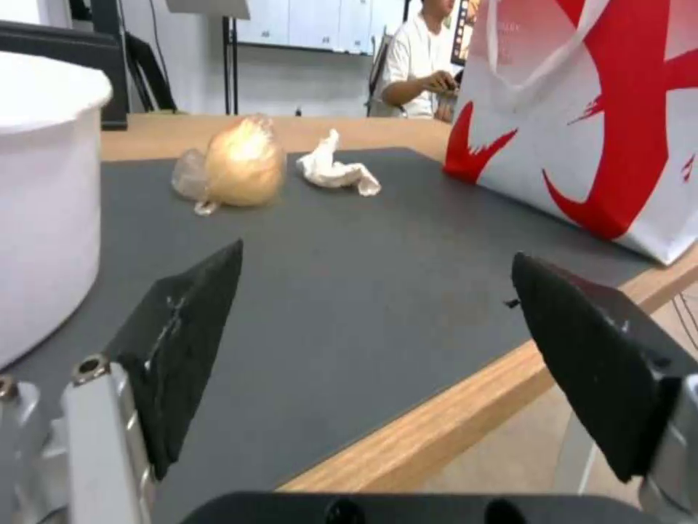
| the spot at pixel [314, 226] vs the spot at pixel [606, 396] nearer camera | the spot at pixel [606, 396] |
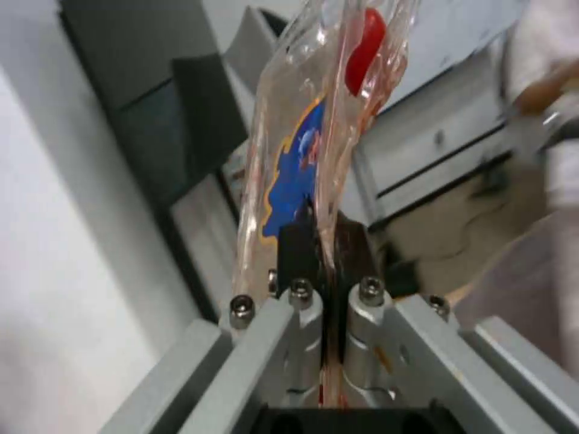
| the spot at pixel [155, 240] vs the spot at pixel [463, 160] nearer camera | the spot at pixel [155, 240] |
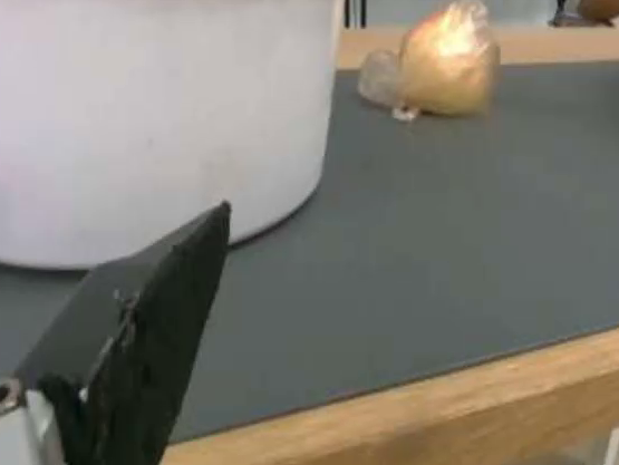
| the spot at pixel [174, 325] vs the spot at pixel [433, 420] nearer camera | the spot at pixel [174, 325] |
